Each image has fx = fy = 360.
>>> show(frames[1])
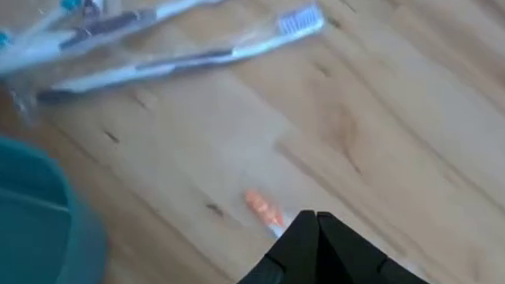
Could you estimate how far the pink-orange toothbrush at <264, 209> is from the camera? I'd say 21.9 cm.
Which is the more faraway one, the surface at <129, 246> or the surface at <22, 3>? The surface at <22, 3>.
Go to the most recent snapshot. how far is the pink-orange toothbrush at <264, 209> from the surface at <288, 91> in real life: Somewhere around 8.0 cm.
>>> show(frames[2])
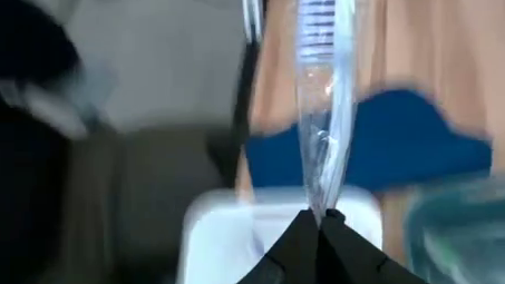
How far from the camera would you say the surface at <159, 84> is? Approximately 102.3 cm.
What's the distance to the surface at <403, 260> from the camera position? It's roughly 27.9 cm from the lens.
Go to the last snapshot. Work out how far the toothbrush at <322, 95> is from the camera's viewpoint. Roughly 11.8 cm from the viewpoint.
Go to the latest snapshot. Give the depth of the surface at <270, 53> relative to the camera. That's 41.8 cm.
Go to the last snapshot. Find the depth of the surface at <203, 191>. That's 37.8 cm.
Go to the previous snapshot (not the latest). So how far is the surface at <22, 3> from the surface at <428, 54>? Estimated: 27.6 cm.
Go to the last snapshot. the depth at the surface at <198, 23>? Estimated at 108.3 cm.
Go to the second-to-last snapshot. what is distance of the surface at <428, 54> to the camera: Looks like 26.0 cm.
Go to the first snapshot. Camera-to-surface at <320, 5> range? Roughly 26.6 cm.
